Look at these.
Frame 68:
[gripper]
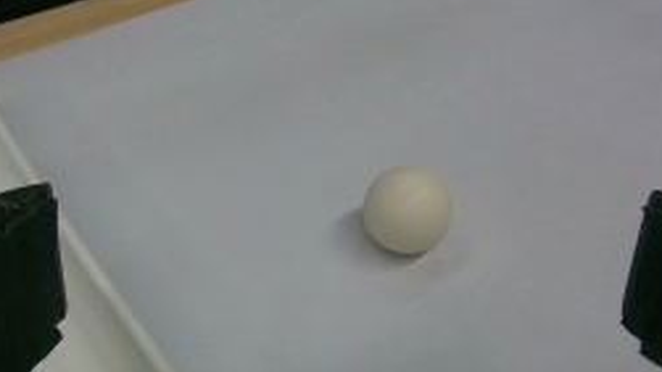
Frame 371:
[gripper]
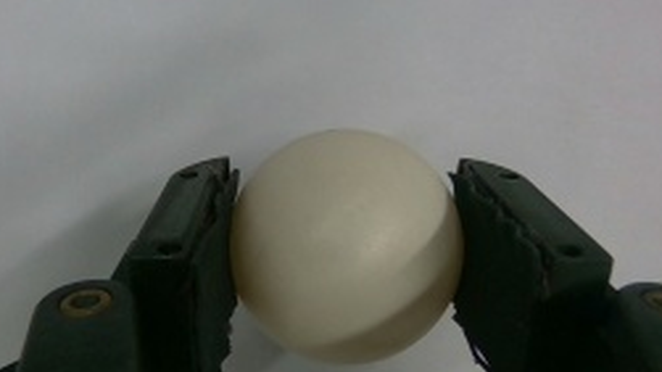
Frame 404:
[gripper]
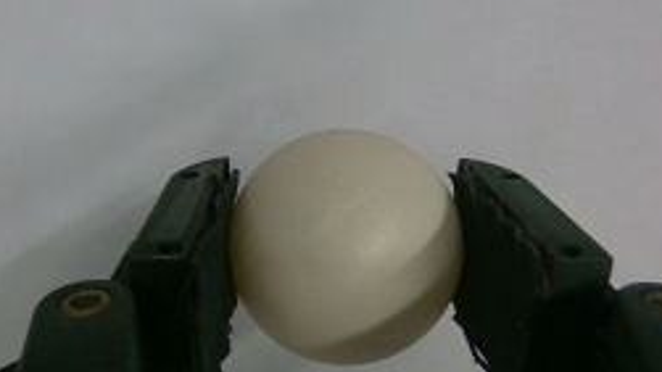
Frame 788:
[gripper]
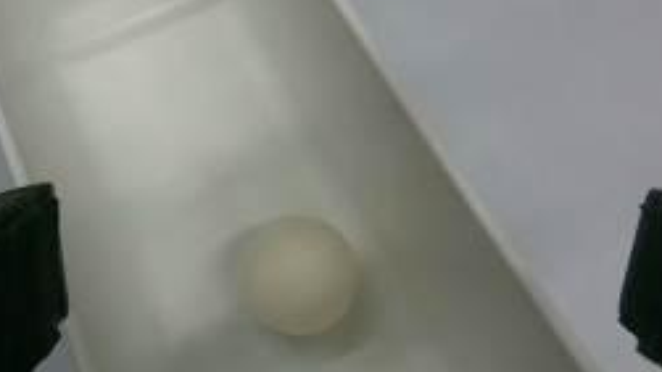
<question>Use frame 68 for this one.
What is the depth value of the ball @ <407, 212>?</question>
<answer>24.8 cm</answer>
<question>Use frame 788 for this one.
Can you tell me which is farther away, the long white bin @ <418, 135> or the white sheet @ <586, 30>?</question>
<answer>the white sheet</answer>
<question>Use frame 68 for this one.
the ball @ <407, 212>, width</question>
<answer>4.1 cm</answer>
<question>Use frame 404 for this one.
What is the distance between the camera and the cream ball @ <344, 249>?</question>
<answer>7.6 cm</answer>
